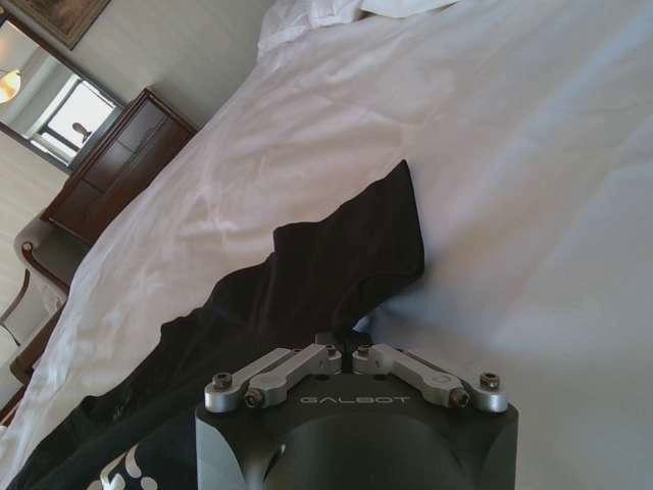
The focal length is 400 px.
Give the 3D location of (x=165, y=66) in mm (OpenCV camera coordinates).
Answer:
(-1193, -1394, 3038)

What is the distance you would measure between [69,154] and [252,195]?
3126 millimetres

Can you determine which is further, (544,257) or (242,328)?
(242,328)

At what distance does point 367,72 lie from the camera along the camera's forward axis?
0.53 meters

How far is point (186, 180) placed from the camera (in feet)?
3.08

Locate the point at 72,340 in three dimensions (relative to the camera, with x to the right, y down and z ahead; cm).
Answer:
(-48.4, 17.9, 77.3)

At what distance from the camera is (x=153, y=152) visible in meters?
2.81

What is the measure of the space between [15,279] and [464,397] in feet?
13.33

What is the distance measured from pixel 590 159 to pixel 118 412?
499 mm

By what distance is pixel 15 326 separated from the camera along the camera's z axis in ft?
10.90

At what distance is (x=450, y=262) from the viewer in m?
0.23

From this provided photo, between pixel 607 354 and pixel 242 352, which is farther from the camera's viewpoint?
pixel 242 352

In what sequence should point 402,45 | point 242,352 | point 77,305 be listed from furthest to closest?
point 77,305 → point 402,45 → point 242,352

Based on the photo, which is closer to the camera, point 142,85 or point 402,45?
point 402,45

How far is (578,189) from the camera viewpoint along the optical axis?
0.19 metres

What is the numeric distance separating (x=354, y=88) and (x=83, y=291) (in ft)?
3.05

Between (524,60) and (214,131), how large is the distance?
2.901 feet

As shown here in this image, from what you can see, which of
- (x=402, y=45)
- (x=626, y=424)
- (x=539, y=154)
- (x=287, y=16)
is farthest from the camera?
(x=287, y=16)

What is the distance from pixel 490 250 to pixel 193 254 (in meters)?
0.47

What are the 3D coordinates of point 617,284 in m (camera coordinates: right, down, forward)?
(0.118, 0.014, 0.158)

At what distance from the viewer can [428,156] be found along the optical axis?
301 millimetres

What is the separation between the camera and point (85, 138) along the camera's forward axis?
3020 millimetres

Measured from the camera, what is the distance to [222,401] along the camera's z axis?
11.7 centimetres
